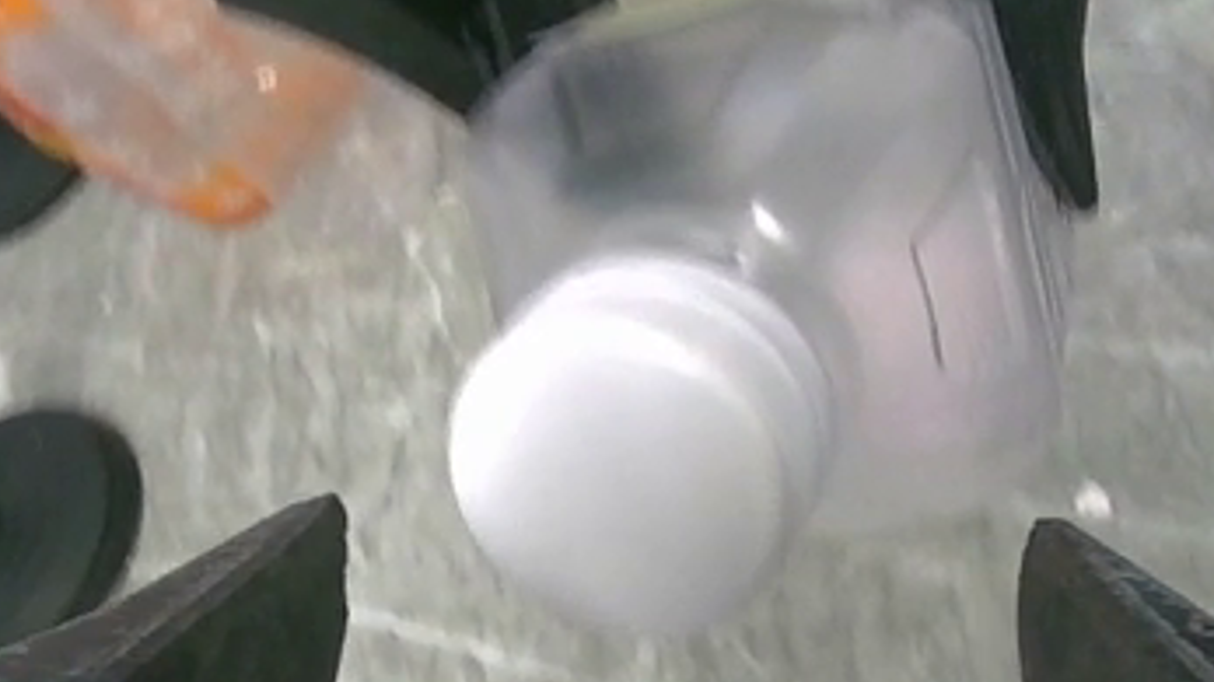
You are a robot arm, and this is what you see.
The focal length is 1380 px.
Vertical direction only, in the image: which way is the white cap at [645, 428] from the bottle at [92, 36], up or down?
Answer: down
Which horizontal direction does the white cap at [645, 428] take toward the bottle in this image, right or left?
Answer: left
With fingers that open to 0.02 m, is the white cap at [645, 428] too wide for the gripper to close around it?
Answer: yes
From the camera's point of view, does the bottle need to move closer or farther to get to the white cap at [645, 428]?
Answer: closer
